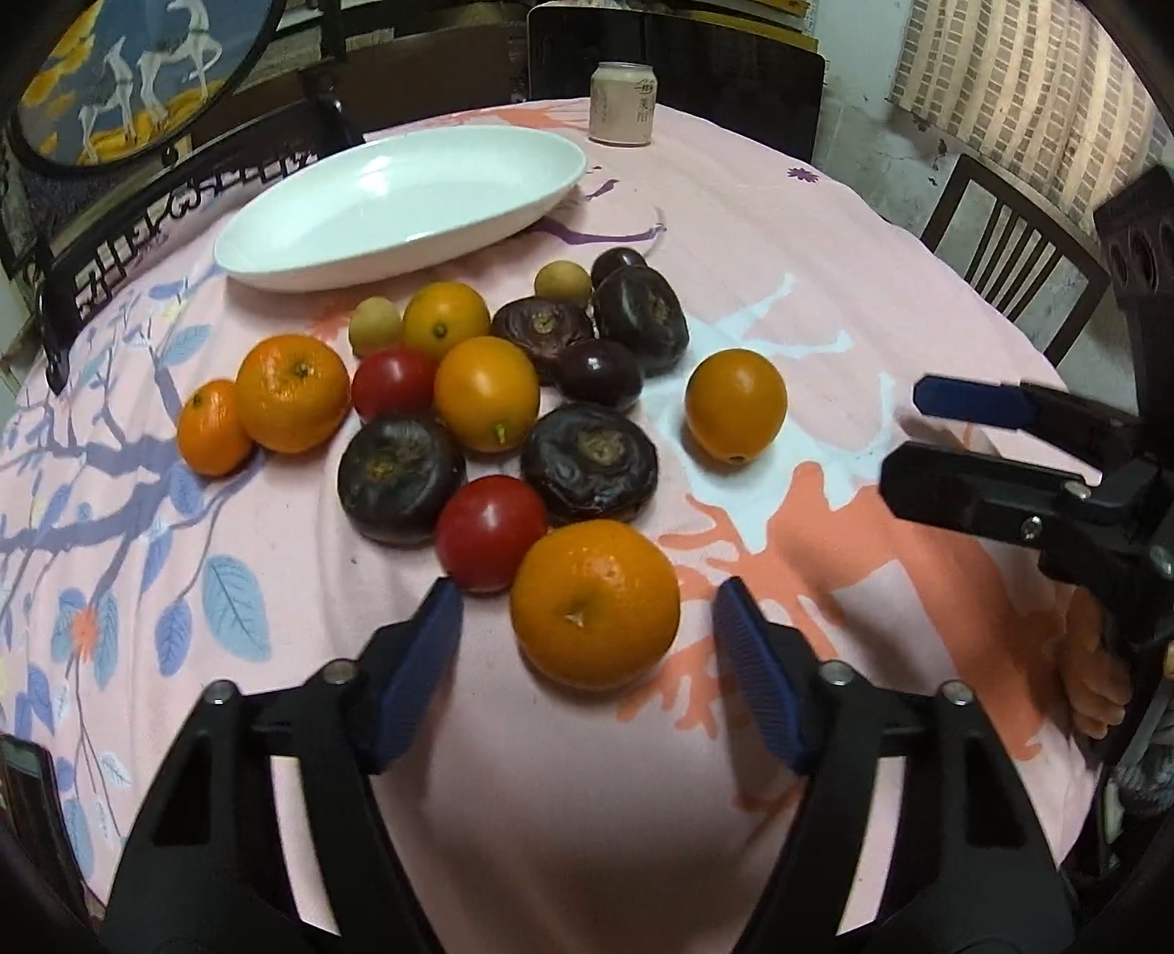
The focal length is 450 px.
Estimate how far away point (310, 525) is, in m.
0.129
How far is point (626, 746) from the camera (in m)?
0.099
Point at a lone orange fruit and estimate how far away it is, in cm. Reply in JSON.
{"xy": [735, 404], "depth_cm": 13.2}
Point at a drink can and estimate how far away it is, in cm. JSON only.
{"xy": [623, 103], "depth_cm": 32.5}
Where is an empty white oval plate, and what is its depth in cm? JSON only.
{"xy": [395, 205], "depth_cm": 26.2}
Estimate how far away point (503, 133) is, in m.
0.294
